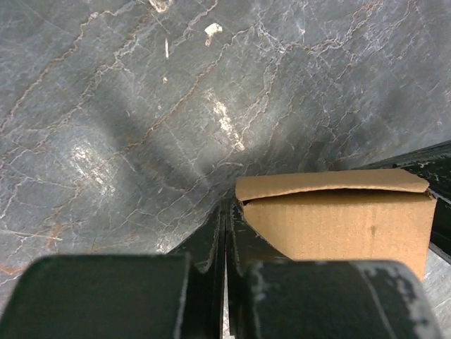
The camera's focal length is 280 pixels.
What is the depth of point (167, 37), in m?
0.122
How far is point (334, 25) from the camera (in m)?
0.144
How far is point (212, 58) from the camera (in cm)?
13.0
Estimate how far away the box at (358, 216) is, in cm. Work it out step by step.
Physical span ≈ 8.7 cm
Opposite edges: (236, 196), (431, 228)
Span in pixels = √((431 - 236)² + (228 - 196)²) = 198 px
Depth = focal length × physical span / span in pixels = 280 × 8.7 / 198 = 12.3 cm
